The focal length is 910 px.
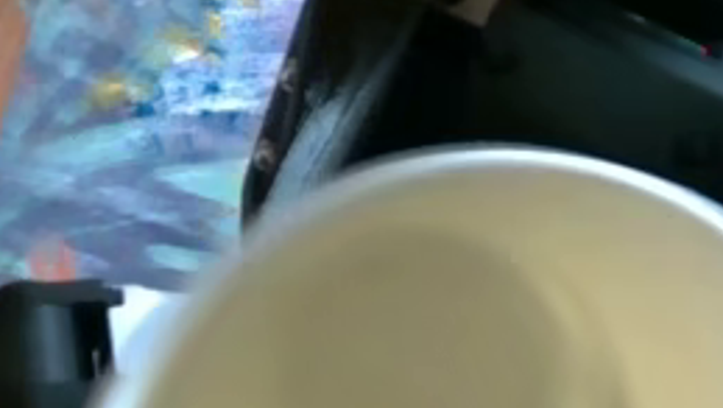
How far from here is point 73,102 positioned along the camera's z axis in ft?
3.22

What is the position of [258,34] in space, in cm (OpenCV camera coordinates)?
(-11.1, -17.8, 95.7)

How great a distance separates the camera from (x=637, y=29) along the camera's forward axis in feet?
0.57

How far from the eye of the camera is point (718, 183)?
0.559ft

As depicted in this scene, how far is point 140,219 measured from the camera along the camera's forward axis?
1.09 m

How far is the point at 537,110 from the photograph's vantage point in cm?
17.3

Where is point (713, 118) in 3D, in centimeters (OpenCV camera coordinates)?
(6.1, -1.5, 16.8)

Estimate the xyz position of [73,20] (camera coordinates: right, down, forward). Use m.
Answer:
(-0.299, -0.190, 0.918)

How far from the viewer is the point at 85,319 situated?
40.7 cm

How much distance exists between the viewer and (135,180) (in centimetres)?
105.4

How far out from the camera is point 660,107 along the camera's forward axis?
16.9cm

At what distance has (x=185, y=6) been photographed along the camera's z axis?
3.049 feet

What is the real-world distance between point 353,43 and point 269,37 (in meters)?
0.82
